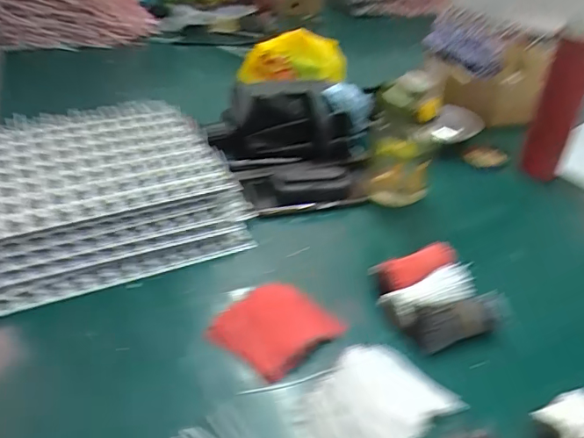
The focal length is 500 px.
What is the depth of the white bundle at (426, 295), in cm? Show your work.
Edges: (385, 314), (472, 274)
Physical size ≈ 9.9 cm
Apparent size = √((472 - 385)² + (314 - 274)²) = 96 px
Distance = focal length × physical size / apparent size = 500 × 9.9 / 96 = 51.6 cm
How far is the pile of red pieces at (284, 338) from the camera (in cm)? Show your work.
Edges: (206, 334), (345, 325)
Physical size ≈ 13.6 cm
Apparent size = √((345 - 206)² + (334 - 325)²) = 139 px
Distance = focal length × physical size / apparent size = 500 × 13.6 / 139 = 48.9 cm
